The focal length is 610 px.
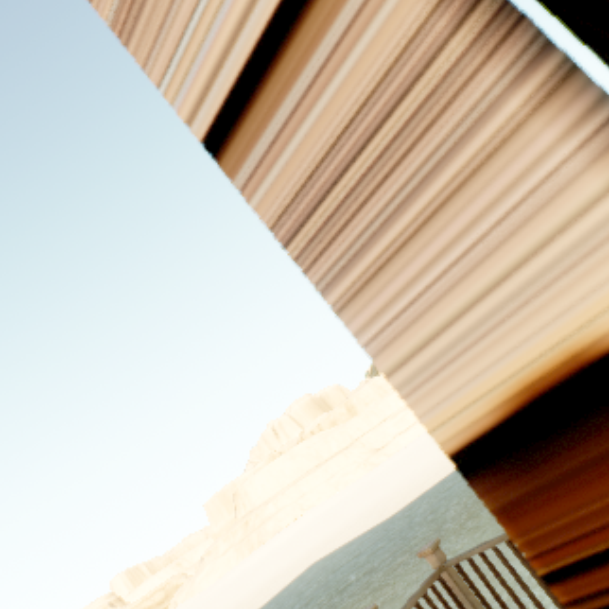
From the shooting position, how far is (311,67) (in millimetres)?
409

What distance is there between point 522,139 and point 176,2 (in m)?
0.28

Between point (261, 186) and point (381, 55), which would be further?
point (261, 186)

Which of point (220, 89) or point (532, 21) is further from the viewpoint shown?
point (220, 89)

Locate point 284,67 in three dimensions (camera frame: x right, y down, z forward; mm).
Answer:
(-16, -155, 421)

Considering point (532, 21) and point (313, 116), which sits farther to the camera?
point (313, 116)

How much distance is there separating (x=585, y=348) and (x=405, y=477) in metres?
34.0

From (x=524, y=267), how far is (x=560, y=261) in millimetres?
18

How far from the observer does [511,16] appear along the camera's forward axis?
337mm

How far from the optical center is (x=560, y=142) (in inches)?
13.1

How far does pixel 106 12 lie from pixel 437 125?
311mm

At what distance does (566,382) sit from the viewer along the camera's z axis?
35cm

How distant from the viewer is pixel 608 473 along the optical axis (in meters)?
0.35

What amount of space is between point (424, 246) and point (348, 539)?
22.7m

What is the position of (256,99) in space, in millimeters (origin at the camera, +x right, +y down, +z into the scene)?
(-36, -141, 439)

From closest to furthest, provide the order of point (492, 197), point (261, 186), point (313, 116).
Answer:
point (492, 197) < point (313, 116) < point (261, 186)

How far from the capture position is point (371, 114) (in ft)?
1.28

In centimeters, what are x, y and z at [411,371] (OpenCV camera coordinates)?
(7, 5, 41)

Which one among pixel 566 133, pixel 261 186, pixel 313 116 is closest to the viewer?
pixel 566 133

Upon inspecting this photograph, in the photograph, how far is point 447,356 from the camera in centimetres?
39

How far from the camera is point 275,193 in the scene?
44 centimetres

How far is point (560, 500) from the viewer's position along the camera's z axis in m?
0.36

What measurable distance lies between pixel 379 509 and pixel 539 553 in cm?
2603
